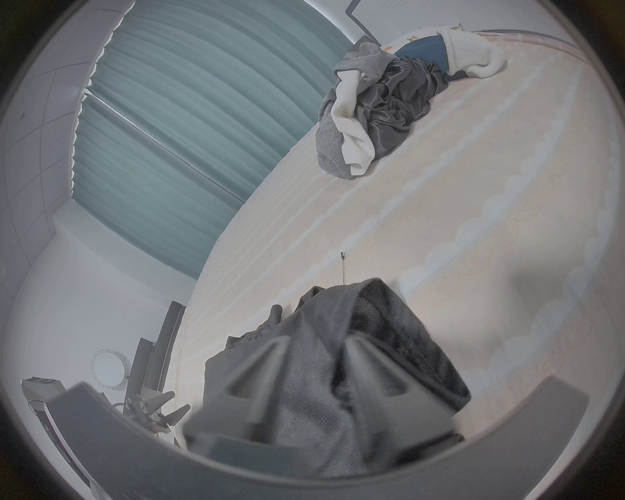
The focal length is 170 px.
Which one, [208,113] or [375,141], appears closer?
[375,141]

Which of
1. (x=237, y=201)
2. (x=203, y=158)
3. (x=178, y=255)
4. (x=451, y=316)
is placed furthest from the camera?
(x=178, y=255)

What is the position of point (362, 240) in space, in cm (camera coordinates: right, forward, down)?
(5.0, 16.5, -1.0)

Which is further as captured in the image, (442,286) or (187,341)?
(187,341)

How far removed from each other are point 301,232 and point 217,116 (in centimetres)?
153.0

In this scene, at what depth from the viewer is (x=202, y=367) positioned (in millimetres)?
313

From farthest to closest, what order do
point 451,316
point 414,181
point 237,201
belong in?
point 237,201, point 414,181, point 451,316

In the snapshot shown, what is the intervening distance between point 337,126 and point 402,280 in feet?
0.681

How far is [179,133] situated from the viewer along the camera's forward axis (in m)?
1.054

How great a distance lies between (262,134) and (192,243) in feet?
5.091

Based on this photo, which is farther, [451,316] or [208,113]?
[208,113]

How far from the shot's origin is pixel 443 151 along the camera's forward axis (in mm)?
135

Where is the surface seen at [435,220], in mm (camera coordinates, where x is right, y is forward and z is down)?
(98, 116, -24)

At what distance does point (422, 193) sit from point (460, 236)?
0.060m

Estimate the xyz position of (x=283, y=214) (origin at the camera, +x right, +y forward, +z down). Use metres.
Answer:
(-0.067, 0.384, -0.084)

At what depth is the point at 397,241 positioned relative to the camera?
0.440ft

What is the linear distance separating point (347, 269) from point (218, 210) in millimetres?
1854

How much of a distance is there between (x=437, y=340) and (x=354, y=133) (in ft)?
0.789

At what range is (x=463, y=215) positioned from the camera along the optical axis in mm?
99

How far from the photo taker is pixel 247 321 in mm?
253

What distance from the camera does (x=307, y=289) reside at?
18.8 cm

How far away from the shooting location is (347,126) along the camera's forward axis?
19.2 cm

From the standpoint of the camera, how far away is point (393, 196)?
0.162 metres
